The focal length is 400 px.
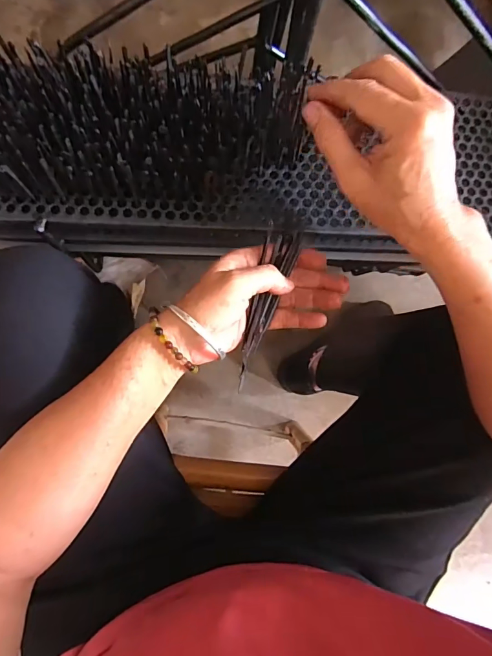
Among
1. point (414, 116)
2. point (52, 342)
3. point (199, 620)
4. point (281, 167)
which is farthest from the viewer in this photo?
point (281, 167)

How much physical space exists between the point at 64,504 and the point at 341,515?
28.3cm

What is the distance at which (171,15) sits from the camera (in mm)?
754

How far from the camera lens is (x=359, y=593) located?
26.1 cm

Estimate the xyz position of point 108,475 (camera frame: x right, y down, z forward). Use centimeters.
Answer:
(-10.5, 11.3, 30.1)

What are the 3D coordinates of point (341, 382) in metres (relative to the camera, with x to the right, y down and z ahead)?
(0.197, 0.115, 0.835)

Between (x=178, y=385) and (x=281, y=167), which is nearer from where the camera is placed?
(x=281, y=167)

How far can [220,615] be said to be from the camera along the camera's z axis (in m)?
0.257

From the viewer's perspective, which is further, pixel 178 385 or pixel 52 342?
pixel 178 385

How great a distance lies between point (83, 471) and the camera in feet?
0.908

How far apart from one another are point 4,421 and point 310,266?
0.272 m

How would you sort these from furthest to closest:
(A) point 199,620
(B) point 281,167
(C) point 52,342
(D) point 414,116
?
1. (B) point 281,167
2. (C) point 52,342
3. (A) point 199,620
4. (D) point 414,116

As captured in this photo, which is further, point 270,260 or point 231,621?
point 270,260

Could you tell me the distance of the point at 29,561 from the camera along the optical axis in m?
0.266

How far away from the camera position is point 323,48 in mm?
839

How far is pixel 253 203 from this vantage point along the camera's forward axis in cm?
35.3

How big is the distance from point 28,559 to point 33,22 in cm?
87.1

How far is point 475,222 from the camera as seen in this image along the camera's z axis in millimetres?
278

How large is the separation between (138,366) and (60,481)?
0.094m

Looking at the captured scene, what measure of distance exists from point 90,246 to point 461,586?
0.977 metres

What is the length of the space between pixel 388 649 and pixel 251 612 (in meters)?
0.083

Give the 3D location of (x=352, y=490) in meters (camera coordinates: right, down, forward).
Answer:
(0.112, 0.174, 0.425)

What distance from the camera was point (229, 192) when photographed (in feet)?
1.145
